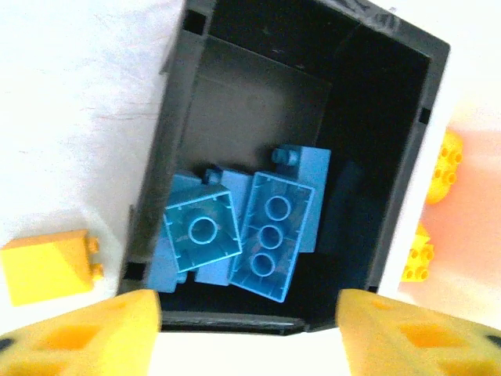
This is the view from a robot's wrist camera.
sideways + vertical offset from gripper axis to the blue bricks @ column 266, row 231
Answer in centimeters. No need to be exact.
Right: 1 centimetre, then down: 2 centimetres

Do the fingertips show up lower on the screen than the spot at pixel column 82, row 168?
Yes

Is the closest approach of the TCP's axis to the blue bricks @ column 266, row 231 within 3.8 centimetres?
Yes

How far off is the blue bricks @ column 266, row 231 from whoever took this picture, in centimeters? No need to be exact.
17 centimetres

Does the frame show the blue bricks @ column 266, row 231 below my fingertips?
No

